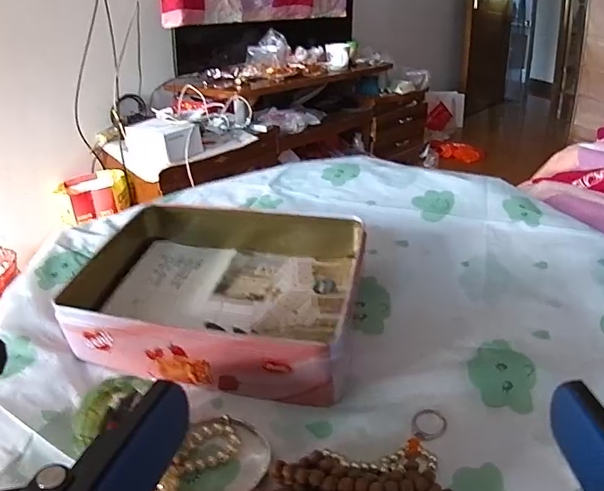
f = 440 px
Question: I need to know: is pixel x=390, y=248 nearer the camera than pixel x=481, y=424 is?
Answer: Nope.

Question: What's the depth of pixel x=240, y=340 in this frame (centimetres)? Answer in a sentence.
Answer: The distance between the lens and pixel x=240, y=340 is 22.8 cm.

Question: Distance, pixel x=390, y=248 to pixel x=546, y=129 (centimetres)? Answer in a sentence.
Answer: Measured in 3D, the distance from pixel x=390, y=248 to pixel x=546, y=129 is 340.2 cm.

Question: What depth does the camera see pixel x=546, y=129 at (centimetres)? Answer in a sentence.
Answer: From the lens, pixel x=546, y=129 is about 304.5 cm away.

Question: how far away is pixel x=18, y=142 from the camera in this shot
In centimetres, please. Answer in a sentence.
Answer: Along the camera's viewing axis, pixel x=18, y=142 is 120.4 cm out.

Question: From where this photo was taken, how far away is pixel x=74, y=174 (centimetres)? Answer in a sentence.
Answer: Along the camera's viewing axis, pixel x=74, y=174 is 139.7 cm out.

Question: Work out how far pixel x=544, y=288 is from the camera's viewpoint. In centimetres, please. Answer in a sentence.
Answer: The range from the camera to pixel x=544, y=288 is 31.4 cm.

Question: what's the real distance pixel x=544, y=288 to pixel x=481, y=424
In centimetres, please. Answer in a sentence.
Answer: Pixel x=544, y=288 and pixel x=481, y=424 sit about 15.4 cm from each other.

